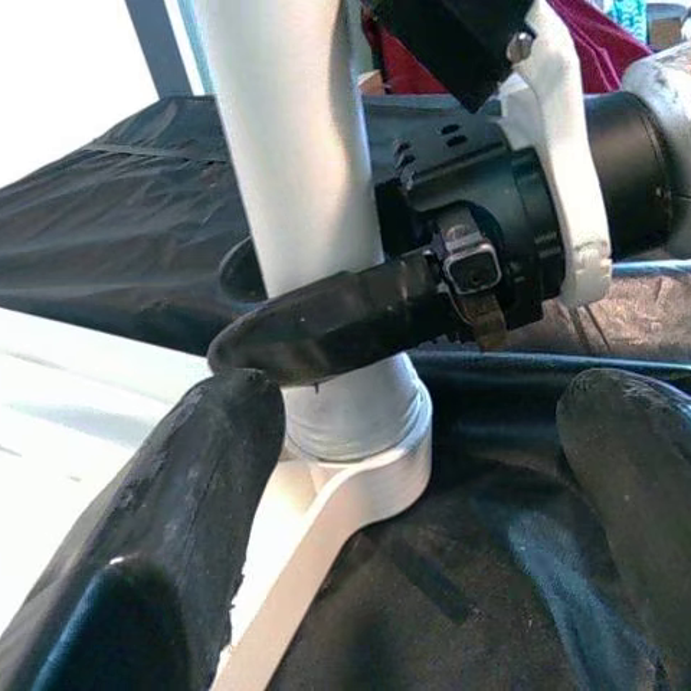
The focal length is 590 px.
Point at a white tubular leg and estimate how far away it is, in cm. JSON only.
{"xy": [544, 97], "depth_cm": 12.9}
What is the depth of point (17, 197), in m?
0.545
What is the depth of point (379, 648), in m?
0.183
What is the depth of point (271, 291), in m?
0.181
